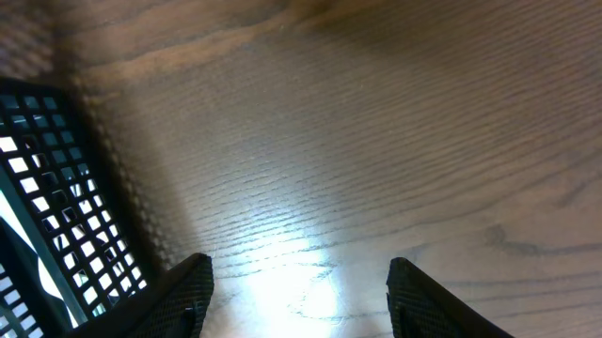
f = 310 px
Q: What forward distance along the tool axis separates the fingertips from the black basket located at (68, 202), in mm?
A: Roughly 91 millimeters.
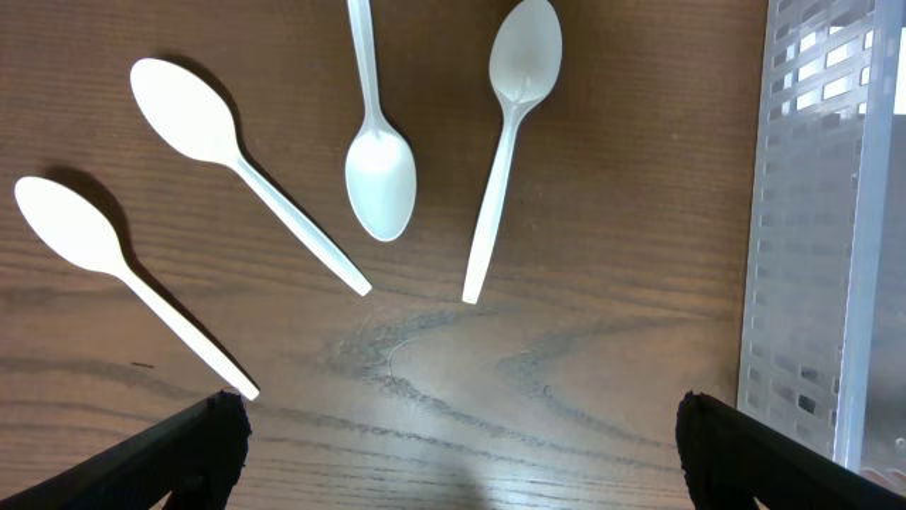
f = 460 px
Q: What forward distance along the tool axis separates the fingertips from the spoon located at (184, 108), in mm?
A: Roughly 183 millimeters.
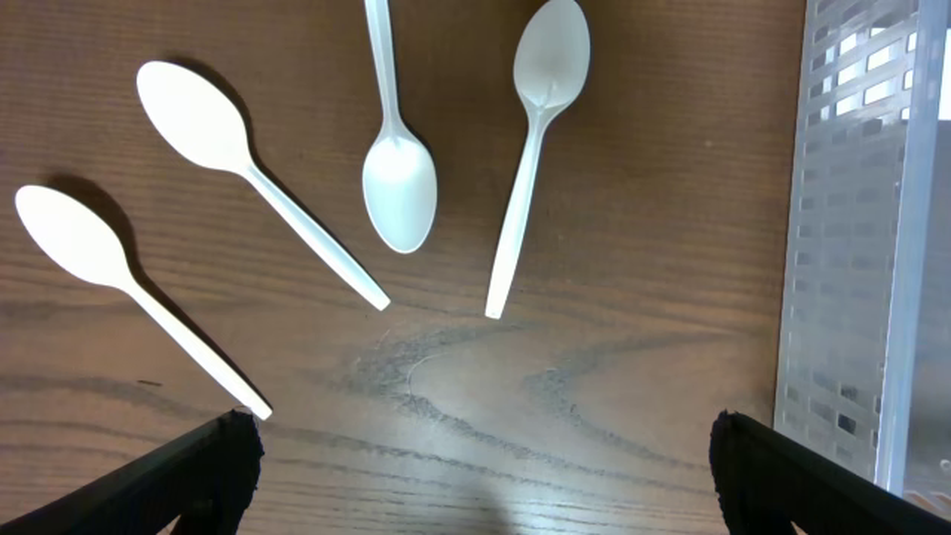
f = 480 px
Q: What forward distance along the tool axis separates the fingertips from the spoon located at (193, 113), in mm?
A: Roughly 183 millimeters.
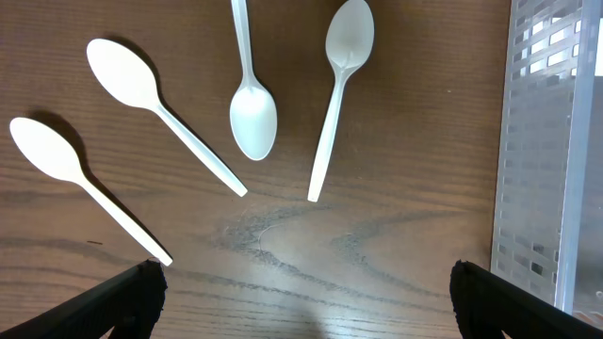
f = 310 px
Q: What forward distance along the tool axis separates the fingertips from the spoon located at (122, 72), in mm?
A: Roughly 183 millimeters.
